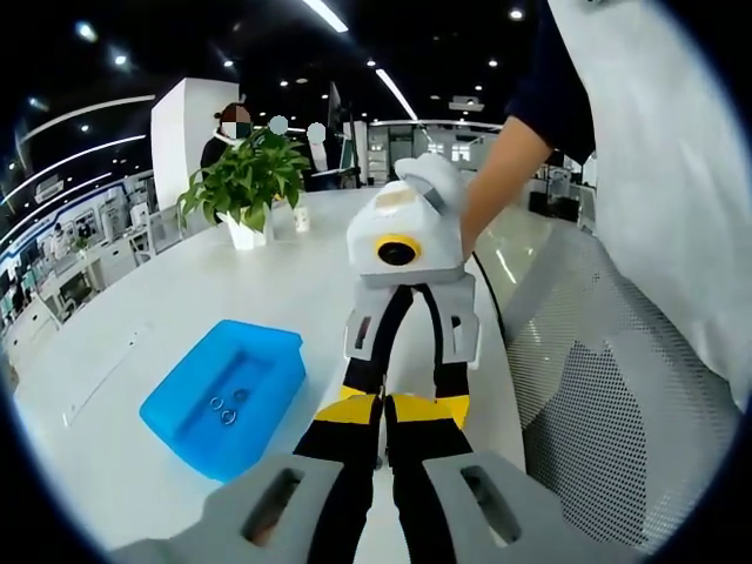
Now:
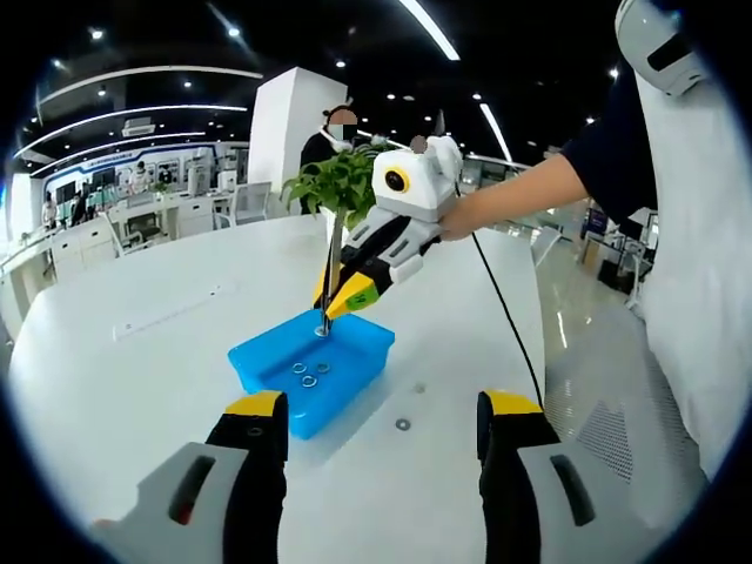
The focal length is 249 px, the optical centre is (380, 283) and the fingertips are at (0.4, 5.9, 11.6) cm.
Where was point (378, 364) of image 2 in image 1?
[297, 370]
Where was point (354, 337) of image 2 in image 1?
[263, 349]
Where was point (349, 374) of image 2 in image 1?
[268, 391]
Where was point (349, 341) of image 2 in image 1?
[260, 355]
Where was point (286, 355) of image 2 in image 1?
[201, 393]
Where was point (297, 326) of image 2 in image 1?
[203, 355]
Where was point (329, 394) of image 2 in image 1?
[250, 422]
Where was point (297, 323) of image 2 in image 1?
[202, 352]
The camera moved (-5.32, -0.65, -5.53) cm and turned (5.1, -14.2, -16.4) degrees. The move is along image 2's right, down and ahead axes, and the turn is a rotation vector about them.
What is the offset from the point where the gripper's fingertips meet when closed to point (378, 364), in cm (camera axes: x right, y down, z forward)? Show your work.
Match in image 1: (297, 370)
Lens distortion: too large to triangulate
Estimated depth ≈ 29.3 cm
Right of the camera ≈ -0.2 cm
Down from the camera ≈ 10.0 cm
From the fingertips = (right, down, depth) − fingertips = (-0.2, 10.0, 29.3) − (0.4, 5.9, 11.6) = (-0.6, 4.1, 17.7) cm
Between the fingers? no
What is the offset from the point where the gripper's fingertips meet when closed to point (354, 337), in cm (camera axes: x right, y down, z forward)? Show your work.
Match in image 1: (263, 349)
Lens distortion: too large to triangulate
Estimated depth ≈ 33.3 cm
Right of the camera ≈ -3.7 cm
Down from the camera ≈ 7.5 cm
From the fingertips = (right, down, depth) − fingertips = (-3.7, 7.5, 33.3) − (0.4, 5.9, 11.6) = (-4.1, 1.6, 21.7) cm
Between the fingers? no
